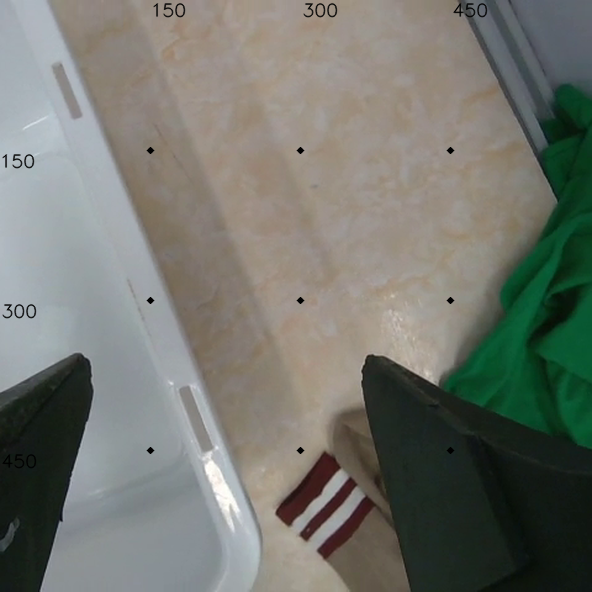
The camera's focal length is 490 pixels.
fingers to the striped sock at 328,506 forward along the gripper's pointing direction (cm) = 4
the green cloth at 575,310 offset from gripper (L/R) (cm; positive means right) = 24
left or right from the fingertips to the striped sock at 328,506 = right
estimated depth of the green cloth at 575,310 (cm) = 33
